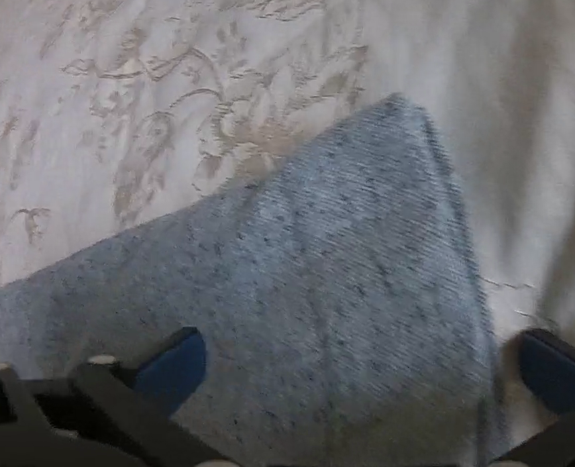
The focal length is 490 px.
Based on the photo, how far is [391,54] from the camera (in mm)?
160

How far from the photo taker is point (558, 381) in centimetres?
9.3

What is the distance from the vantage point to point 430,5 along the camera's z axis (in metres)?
0.15

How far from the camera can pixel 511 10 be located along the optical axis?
134 millimetres

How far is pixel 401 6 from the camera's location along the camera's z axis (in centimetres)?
16.1
